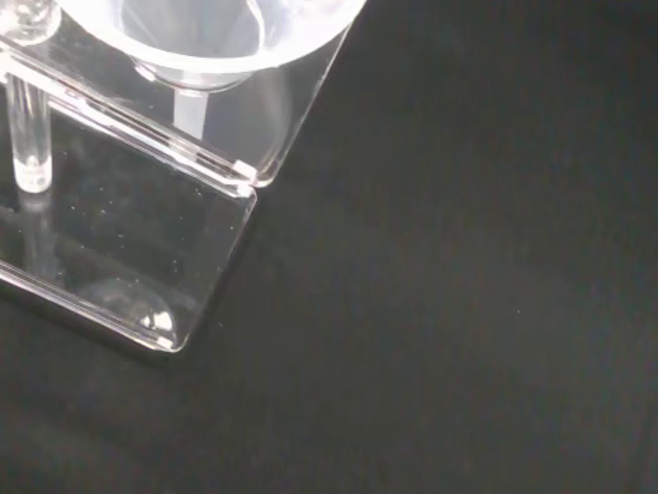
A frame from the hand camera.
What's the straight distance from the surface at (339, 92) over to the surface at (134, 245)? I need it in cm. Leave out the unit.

14.7

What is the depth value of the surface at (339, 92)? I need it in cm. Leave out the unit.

48.0

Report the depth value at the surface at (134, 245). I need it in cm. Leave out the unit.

41.3

